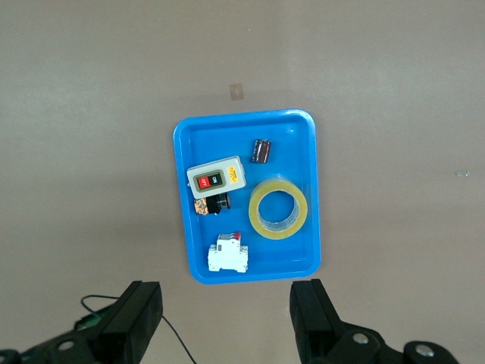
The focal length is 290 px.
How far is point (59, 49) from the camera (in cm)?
53.9
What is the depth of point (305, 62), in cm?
54.3
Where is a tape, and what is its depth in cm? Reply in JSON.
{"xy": [278, 230], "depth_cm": 56.1}
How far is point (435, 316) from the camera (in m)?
0.639
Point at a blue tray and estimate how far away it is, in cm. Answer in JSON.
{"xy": [204, 139], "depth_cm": 56.9}
